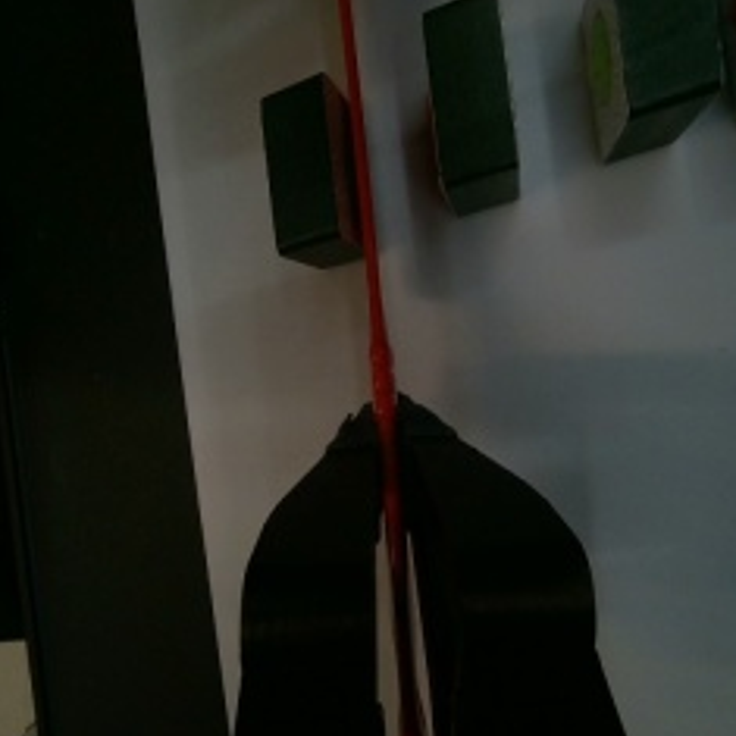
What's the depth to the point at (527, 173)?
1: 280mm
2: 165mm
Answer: 2
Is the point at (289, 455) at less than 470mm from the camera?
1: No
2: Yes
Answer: 2
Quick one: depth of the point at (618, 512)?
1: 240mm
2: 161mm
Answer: 2
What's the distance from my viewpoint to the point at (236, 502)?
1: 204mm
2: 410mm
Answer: 1
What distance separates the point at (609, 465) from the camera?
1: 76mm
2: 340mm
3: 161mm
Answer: 3
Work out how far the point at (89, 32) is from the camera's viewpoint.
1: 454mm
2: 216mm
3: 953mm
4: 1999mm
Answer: 2
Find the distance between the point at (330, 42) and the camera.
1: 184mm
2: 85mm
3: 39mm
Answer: 1
